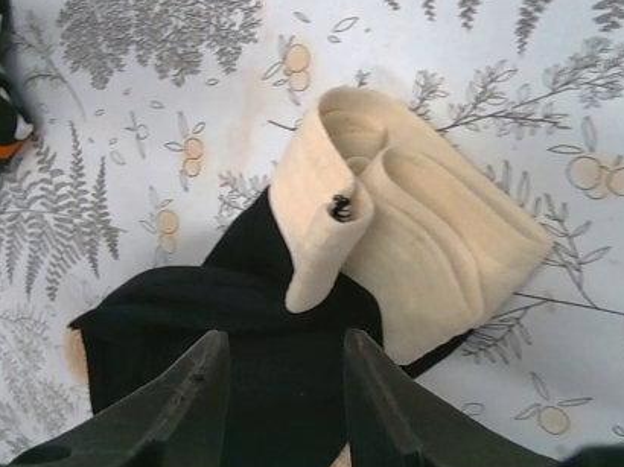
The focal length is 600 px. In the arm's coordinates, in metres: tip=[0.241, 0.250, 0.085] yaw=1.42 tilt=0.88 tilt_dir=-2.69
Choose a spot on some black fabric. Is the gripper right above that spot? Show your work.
Black fabric: pixel (285, 422)
Going straight down, the gripper lands at: (378, 304)
Offset right in the image ~ -0.039 m
Offset up in the image ~ -0.051 m
Image right, in the arm's axes = (cos(yaw), sin(yaw)) = (cos(1.42), sin(1.42)) = (0.150, 0.989)
Image up, in the arm's axes = (-sin(yaw), cos(yaw)) = (-0.989, 0.150)
Move = offset right * image right + offset up * image up = -0.039 * (0.150, 0.989) + (-0.051) * (-0.989, 0.150) = (0.045, -0.046) m
New position = tip + move = (0.241, 0.250) + (0.045, -0.046) = (0.286, 0.204) m
Length of the move = sqrt(0.045**2 + (-0.046)**2) = 0.064 m
Lined up (within 0.02 m)? 0.064 >= 0.02, so no
